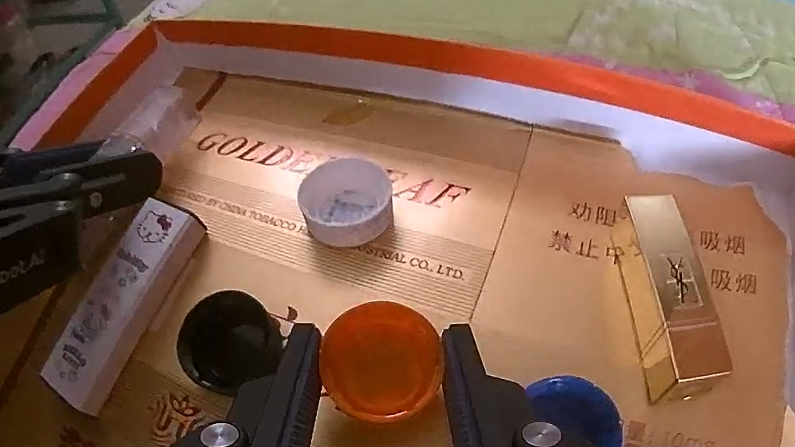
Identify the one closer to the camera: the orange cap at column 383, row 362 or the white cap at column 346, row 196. The orange cap.
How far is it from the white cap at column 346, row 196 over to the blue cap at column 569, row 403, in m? 0.091 m.
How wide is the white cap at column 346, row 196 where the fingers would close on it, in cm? 3.0 cm.
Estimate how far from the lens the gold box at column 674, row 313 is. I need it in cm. 11.3 cm.
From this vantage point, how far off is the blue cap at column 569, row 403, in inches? 4.3 in.
